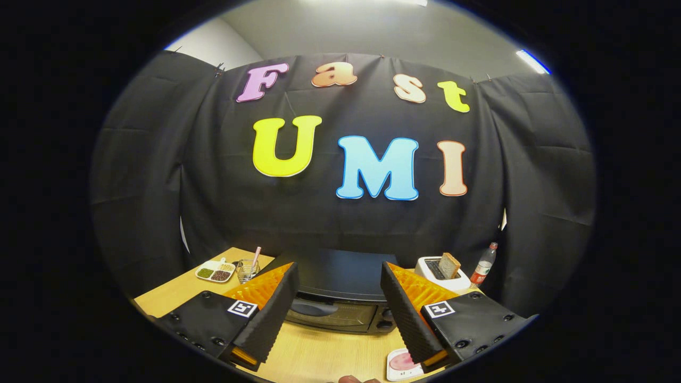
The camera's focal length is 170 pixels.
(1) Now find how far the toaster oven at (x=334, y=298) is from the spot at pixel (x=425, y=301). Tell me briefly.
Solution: 25.4 centimeters
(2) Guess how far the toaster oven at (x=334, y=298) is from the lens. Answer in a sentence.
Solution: I'd say 26.3 centimeters.
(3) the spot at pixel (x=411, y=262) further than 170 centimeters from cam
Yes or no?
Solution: No.
